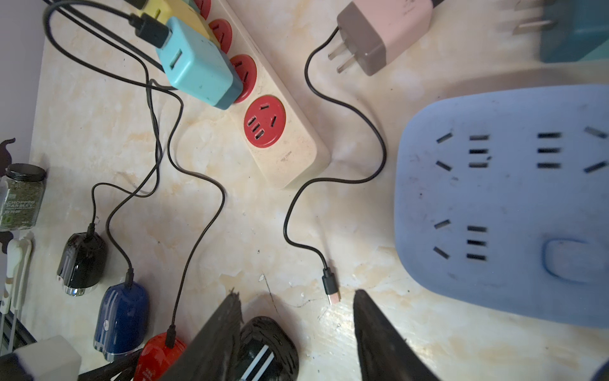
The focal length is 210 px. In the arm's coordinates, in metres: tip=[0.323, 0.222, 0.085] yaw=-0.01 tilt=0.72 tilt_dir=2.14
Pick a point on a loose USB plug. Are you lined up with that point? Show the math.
Loose USB plug: pixel (329, 283)
Going straight down, the gripper lands at: (340, 267)
Gap right in the image ≈ -0.007 m
Gap up in the image ≈ -0.010 m
Image right, in the arm's axes = (cos(yaw), sin(yaw)) = (cos(-0.01), sin(-0.01)) = (1.000, -0.010)
Image up, in the arm's axes = (-sin(yaw), cos(yaw)) = (0.010, 1.000)
Move = gap right · image right + gap up · image up = -0.007 · (1.000, -0.010) + (-0.010) · (0.010, 1.000) = (-0.007, -0.010) m
Goal = tip + move = (0.323, 0.222) + (-0.007, -0.010) = (0.316, 0.212) m
Length of the move = √((-0.007)² + (-0.010)²) = 0.012 m
Lined up (within 0.02 m)? 0.012 < 0.02, so yes
